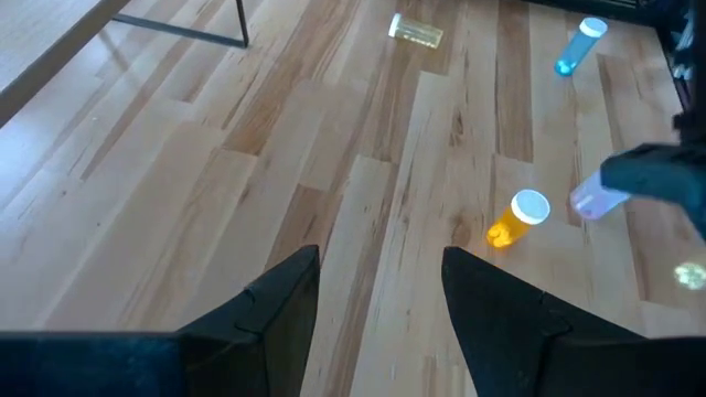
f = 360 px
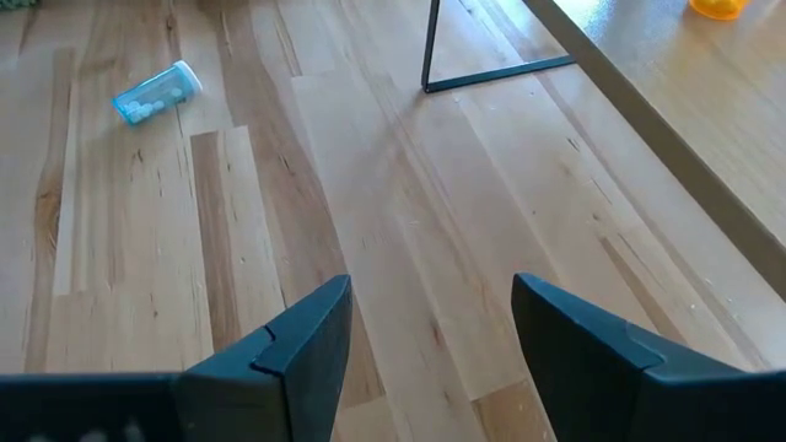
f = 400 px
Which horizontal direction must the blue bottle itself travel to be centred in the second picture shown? right
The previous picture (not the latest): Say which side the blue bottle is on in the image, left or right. right
